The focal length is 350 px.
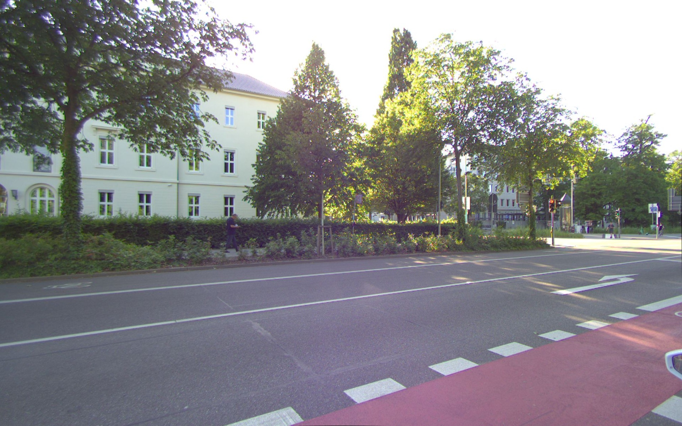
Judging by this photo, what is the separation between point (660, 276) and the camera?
9280mm

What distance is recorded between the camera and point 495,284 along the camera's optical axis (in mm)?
7834

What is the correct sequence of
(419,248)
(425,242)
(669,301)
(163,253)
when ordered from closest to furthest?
(669,301) < (163,253) < (419,248) < (425,242)

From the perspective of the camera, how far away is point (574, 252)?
1576cm

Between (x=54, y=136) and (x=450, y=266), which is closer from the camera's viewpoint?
(x=450, y=266)

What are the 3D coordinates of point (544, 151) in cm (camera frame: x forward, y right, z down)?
(2014, 1158, -354)

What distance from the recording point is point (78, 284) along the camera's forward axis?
26.5 feet

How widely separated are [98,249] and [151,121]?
13.6 feet

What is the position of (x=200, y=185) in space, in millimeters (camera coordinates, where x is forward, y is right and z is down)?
(31385, -12804, -2631)

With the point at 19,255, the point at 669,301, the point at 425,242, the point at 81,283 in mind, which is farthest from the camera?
the point at 425,242

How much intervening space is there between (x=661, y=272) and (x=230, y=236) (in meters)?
15.5

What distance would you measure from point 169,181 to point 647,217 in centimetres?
6113

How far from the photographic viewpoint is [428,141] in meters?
19.3

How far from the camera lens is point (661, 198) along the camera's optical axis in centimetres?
5171

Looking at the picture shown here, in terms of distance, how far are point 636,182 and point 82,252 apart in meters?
65.7

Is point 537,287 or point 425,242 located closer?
point 537,287

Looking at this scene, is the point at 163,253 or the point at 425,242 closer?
the point at 163,253

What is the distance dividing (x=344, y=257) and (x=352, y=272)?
4.37 m

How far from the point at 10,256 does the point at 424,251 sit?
14.8m

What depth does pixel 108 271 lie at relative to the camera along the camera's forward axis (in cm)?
1004

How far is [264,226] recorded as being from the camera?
1906 cm

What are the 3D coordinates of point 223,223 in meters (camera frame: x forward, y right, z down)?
(15.88, -5.43, 0.35)

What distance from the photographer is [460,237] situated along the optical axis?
62.5 ft
